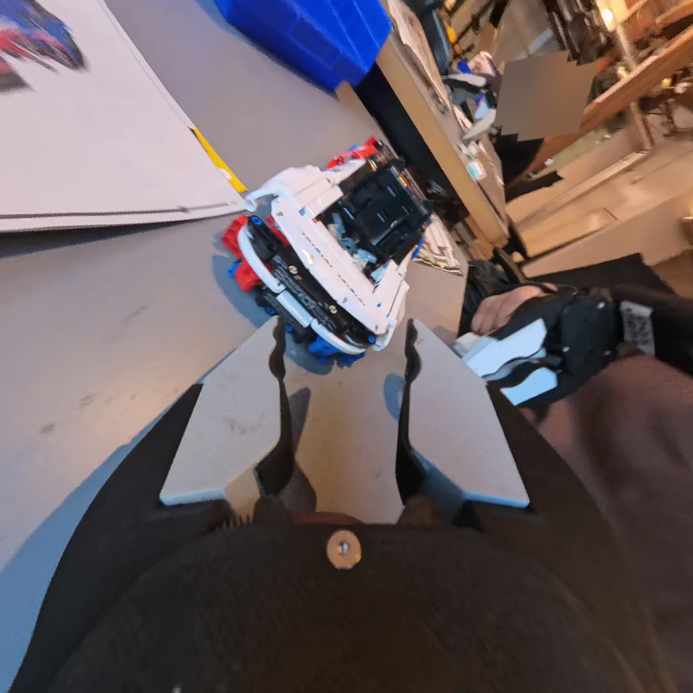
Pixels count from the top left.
Prompt: am i right that the open instruction booklet at pixel <94, 131> is further from camera than the point at <1, 103>
Write 1 for yes and 0 for no.
Response: 1

Prompt: How far into the scene is the point at <684, 451>, counting from the camera?
Response: Roughly 24.3 cm.

Prompt: From the camera, how far is the blue bin at pixel <311, 37>?
Response: Roughly 32.9 cm.

Prompt: Give me the range from the camera to the point at <347, 201>.
Response: Roughly 20.8 cm.

Prompt: I'd like to know the distance between the open instruction booklet at pixel <94, 131> and the blue bin at pixel <311, 37>.
Response: Roughly 31.0 cm.

Prompt: Determine whether the point at <621, 105> or the point at <70, 74> is closer to the camera.
Response: The point at <70, 74>.

Prompt: If I'm looking through this camera, how far away is the point at <293, 345>?
Response: Roughly 19.5 cm.

Prompt: What's the z-distance of the point at <662, 74> from the camera?
Response: Roughly 235.9 cm.

